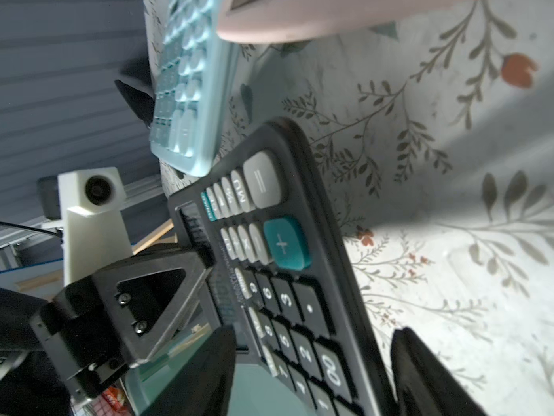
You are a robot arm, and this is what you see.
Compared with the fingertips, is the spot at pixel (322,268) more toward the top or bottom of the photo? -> The spot at pixel (322,268) is nearer the top of the photo than the fingertips.
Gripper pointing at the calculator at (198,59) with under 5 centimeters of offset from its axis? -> No.
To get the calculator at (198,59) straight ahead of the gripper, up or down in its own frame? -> Shift up.
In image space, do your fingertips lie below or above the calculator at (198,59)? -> In the frame, the fingertips are below the calculator at (198,59).
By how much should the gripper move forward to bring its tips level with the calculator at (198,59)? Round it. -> 0.09 meters ahead.
